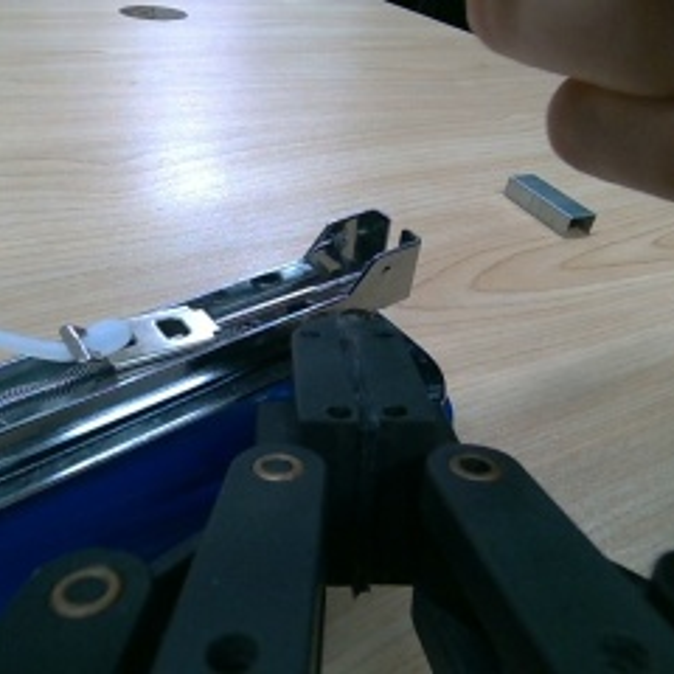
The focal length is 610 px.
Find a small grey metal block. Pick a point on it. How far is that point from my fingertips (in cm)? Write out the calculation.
Where the fingertips would meet: pixel (330, 377), depth ≈ 11.4 cm
Small grey metal block: pixel (543, 203), depth ≈ 22.4 cm
Ahead = object depth - fingertip depth = 22.4 - 11.4 = 11.0 cm
Right of the fingertips ≈ 8.8 cm
Down from the fingertips ≈ -5.7 cm
Distance = √(ahead² + right² + down²) = √(11.0² + 8.8² + (-5.7)²) = 15.2 cm
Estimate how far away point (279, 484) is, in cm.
6.6
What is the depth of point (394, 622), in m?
0.10
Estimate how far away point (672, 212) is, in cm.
24.5
